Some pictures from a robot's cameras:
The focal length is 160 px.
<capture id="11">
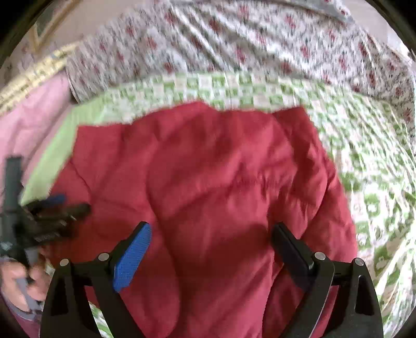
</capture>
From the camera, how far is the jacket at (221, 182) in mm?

130 mm.

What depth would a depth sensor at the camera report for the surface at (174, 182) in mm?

136 mm.

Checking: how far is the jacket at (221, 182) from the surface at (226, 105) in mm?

325 mm.

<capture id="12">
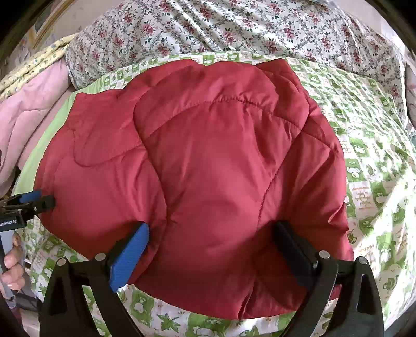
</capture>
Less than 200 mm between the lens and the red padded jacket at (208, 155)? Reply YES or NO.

YES.

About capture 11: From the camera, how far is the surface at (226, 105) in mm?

389 mm.

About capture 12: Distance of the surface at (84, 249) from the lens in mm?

99 mm.

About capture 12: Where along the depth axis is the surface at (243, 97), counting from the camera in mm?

132 mm.

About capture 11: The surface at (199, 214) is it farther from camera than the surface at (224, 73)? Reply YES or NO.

NO.

